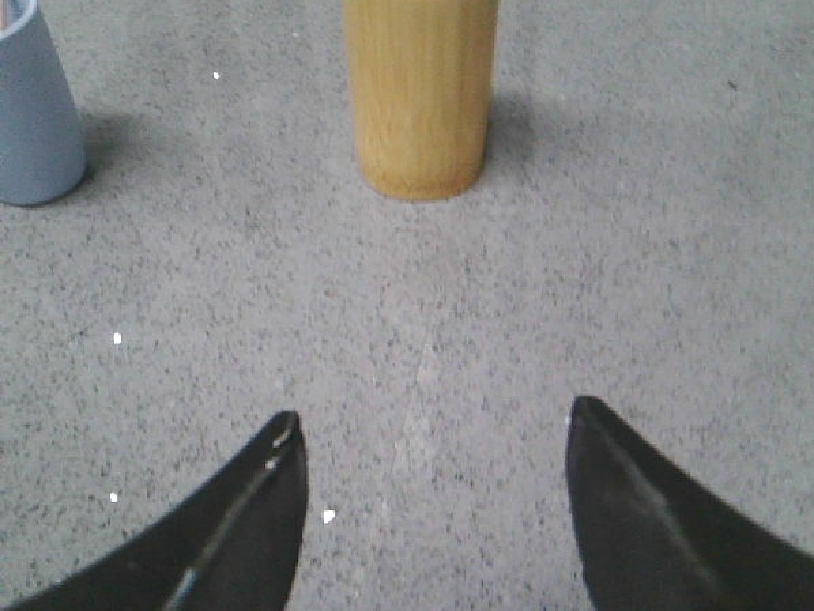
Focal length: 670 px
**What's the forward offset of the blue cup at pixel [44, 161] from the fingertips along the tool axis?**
0.262 metres

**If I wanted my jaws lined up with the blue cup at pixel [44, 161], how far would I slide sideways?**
0.213 metres left

